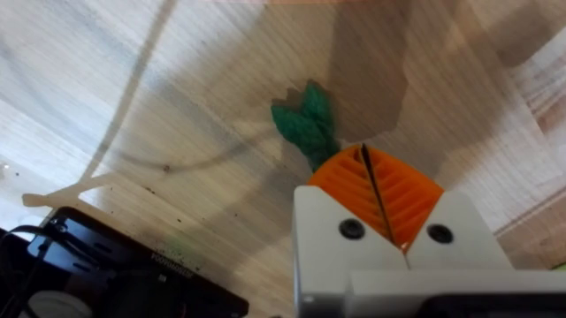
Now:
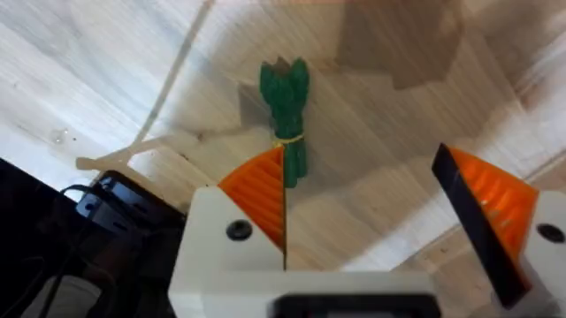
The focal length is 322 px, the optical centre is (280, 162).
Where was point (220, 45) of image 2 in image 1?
[183, 65]
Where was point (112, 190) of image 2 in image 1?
[67, 230]
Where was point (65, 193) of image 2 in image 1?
[15, 233]
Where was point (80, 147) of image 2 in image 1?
[24, 183]
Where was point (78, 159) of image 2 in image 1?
[24, 195]
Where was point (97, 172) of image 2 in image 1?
[50, 209]
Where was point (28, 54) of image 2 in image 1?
out of view
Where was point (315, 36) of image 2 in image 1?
[297, 53]
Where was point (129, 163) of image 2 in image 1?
[86, 199]
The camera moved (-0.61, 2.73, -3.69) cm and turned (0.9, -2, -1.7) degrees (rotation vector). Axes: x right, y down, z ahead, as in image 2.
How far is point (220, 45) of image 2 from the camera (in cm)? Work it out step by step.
Match in image 1: (183, 65)
Lens distortion: small
With the camera's turn undone = (183, 65) rotated by (-0.9, 2, 1.7) degrees = (198, 69)
Disparity in y = 69 - 45 = 24 px
Pixels from centre = 69 - 162 = -93 px
Depth = (focal length · move down - pixels from centre · move ahead) / disparity = (322 · 2.73 - (-93) · (-3.69)) / 24 = (879.06 - 343.17) / 24 = 535.89 / 24 = 22.3 cm
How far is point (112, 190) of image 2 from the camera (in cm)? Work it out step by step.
Match in image 1: (67, 230)
Lens distortion: small
With the camera's turn undone = (67, 230) rotated by (-0.9, 2, 1.7) degrees = (80, 228)
Disparity in y = 228 - 190 = 38 px
Pixels from centre = 228 - 162 = 66 px
Depth = (focal length · move down - pixels from centre · move ahead) / disparity = (322 · 2.73 - 66 · (-3.69)) / 38 = (879.06 - (-243.54)) / 38 = 1122.6 / 38 = 29.5 cm
